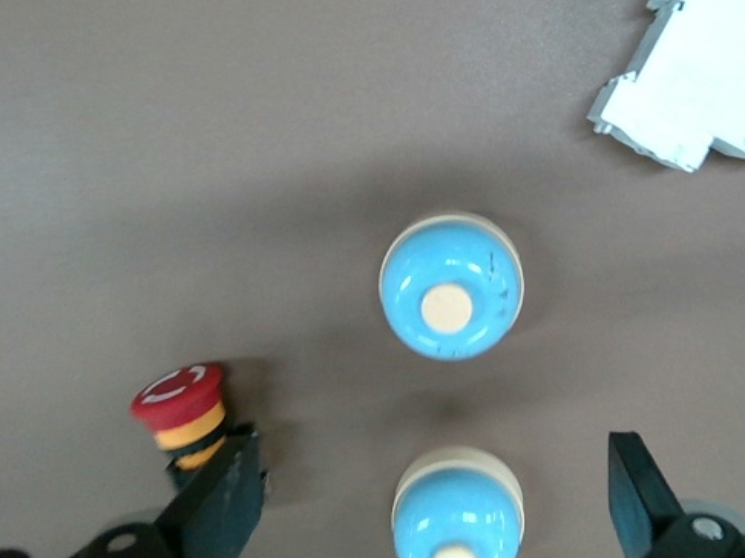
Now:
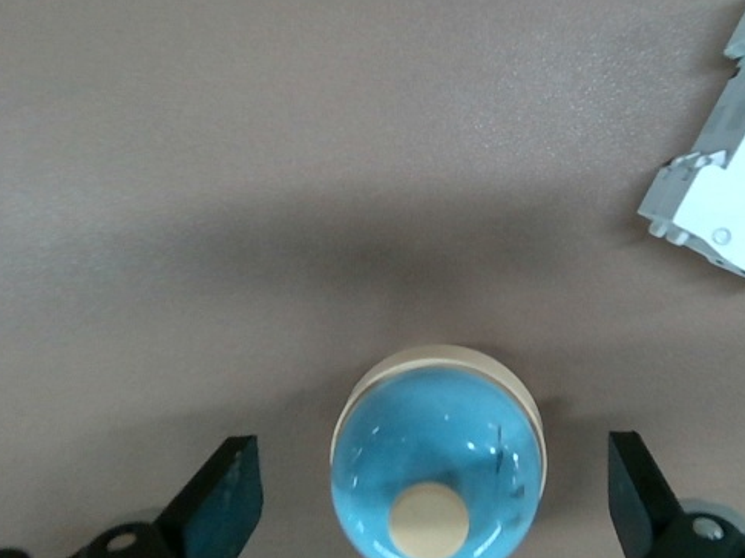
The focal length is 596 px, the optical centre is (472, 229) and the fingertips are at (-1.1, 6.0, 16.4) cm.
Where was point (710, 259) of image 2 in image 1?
[630, 146]
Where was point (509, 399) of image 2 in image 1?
[496, 241]
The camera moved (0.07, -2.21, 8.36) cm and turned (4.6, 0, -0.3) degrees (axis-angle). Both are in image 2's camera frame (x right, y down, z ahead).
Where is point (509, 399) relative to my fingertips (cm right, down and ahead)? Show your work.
In image 1: (496, 241)
Lens distortion: small
Without the rotation = (496, 241) rotated by (-4.6, 0, 0.3) degrees = (496, 289)
Parallax in y = 289 - 399 = -110 px
Pixels from centre = 289 - 229 = 60 px
Depth = (focal length · move down - pixels from centre · move ahead) / parallax = (596 · (-2.21) - 60 · 8.36) / (-110) = (-1317.16 - 501.6) / (-110) = -1818.76 / (-110) = 16.5 cm
Right of the camera = (x - centre x) · depth / focal length = (509 - 472) · 16.5 / 596 = 1.0 cm
Down from the camera = (y - centre y) · depth / focal length = (399 - 229) · 16.5 / 596 = 4.7 cm
Offset = (right, down, depth) - fingertips = (1.0, 4.7, 16.5) - (-1.1, 6.0, 16.4) = (2.1, -1.3, 0.1) cm
Would the fingertips close on that exact spot? maybe
